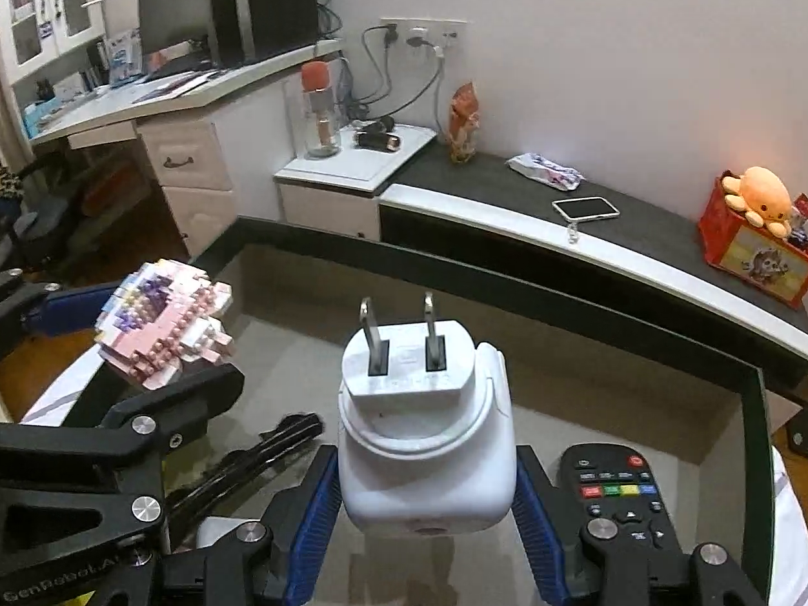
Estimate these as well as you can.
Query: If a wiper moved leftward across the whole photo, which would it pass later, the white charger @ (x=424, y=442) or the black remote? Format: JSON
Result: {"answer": "the white charger"}
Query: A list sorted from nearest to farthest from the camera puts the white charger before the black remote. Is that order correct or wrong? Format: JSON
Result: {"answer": "correct"}
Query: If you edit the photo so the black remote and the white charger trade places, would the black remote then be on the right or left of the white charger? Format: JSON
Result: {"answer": "left"}
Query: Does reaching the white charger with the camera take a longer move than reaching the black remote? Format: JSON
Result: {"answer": "no"}
